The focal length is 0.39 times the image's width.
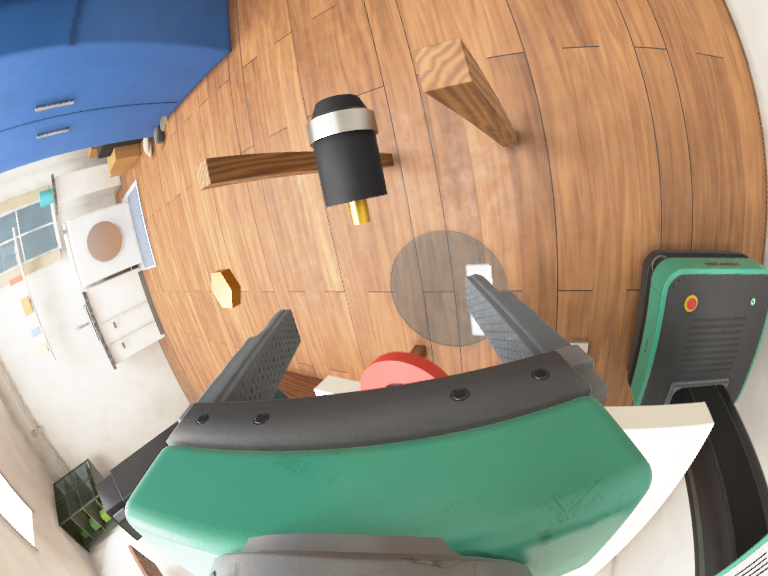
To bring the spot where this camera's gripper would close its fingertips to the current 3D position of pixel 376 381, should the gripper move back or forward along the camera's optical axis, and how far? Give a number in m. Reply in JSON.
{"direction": "forward", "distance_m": 0.146}

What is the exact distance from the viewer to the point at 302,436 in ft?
0.198

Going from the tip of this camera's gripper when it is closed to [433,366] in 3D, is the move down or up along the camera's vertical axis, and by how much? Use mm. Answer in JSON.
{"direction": "down", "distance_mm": 68}

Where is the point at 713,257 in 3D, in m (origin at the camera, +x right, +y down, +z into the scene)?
(0.973, -0.090, 0.489)

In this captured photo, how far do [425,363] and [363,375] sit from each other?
0.080m

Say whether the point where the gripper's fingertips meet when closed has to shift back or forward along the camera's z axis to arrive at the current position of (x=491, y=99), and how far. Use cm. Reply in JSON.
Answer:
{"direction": "forward", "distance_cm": 14.5}

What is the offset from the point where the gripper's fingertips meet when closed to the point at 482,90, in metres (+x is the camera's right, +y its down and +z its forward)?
(0.111, -0.231, 0.081)

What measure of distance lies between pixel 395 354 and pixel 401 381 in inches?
1.20

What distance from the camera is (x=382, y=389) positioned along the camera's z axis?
73 millimetres

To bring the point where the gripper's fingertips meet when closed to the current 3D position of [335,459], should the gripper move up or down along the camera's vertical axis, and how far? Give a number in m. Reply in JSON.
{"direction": "down", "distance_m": 0.020}

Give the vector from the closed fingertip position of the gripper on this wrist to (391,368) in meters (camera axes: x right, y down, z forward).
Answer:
(0.011, 0.072, 0.127)

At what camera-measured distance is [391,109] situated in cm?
96.0

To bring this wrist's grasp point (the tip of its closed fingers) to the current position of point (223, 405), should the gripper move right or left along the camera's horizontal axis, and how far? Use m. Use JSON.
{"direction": "left", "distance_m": 0.045}

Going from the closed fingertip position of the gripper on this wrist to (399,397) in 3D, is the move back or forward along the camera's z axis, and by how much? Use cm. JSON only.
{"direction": "back", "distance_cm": 11.6}

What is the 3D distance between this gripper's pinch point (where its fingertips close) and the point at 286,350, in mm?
62

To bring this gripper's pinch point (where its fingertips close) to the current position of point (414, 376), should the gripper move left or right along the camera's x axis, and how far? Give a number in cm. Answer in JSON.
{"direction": "right", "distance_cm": 3.4}

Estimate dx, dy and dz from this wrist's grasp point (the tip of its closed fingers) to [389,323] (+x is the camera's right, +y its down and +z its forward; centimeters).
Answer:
(2.7, 14.4, 113.9)

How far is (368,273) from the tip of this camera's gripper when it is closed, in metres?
1.098

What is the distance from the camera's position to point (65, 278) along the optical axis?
238.5 centimetres

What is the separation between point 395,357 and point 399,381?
2.8cm
